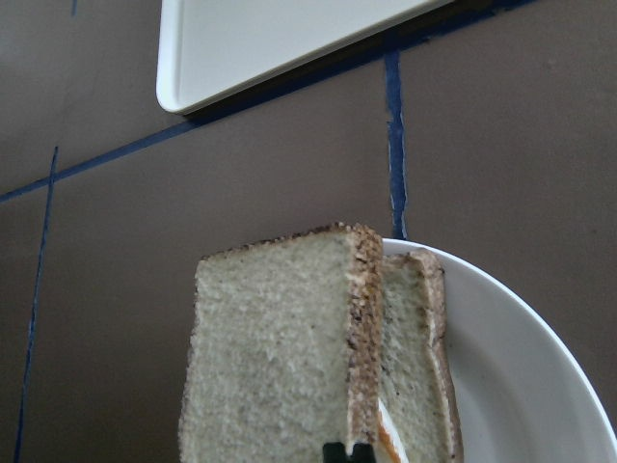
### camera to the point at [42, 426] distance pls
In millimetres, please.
The camera is 402 millimetres from the point at [42, 426].

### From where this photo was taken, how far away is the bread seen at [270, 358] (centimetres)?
15.3 centimetres or so.

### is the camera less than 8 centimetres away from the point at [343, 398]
no

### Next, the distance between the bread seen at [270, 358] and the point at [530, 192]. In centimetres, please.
Somewhere around 14.3 centimetres.

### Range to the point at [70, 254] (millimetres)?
432 millimetres from the camera.

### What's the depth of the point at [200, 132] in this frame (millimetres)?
The point at [200, 132] sits about 355 millimetres away.

